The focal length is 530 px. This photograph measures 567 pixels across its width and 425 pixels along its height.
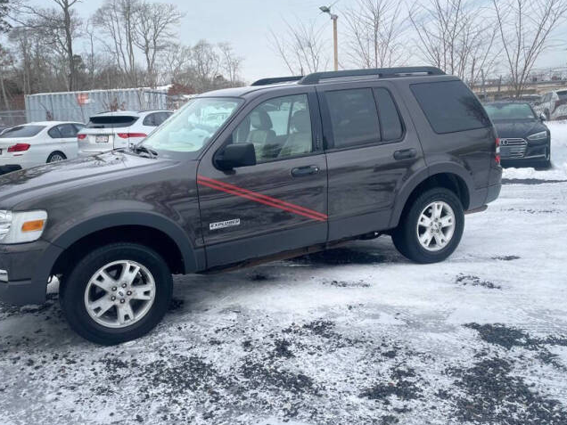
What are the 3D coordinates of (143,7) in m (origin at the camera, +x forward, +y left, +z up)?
(44.39, 11.88, 17.35)

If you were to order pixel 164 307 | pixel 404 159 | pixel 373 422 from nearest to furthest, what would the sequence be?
pixel 373 422 → pixel 164 307 → pixel 404 159

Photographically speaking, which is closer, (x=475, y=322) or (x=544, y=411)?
(x=544, y=411)

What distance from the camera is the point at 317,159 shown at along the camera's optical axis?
456 centimetres

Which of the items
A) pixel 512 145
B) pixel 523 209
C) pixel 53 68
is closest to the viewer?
pixel 523 209

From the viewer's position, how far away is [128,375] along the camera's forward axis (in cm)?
348

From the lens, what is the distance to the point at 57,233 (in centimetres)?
355

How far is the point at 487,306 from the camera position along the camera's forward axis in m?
4.33

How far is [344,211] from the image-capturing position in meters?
4.76

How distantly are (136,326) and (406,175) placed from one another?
9.06 feet

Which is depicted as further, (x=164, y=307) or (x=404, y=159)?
(x=404, y=159)

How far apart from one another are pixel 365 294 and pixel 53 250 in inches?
101

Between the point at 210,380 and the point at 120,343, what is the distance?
876 mm

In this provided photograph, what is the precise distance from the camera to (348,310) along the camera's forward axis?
4322mm

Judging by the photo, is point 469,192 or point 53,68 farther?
point 53,68

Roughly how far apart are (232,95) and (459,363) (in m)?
2.80

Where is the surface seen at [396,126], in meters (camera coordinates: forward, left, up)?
(5.05, -1.06, 0.81)

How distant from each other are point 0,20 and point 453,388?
138 ft

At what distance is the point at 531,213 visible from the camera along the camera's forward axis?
762 cm

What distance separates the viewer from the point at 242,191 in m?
4.19

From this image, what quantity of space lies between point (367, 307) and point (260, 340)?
0.99 m

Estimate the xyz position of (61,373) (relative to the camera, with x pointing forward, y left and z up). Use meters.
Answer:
(3.54, 1.48, -1.07)

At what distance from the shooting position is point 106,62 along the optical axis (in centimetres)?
4574
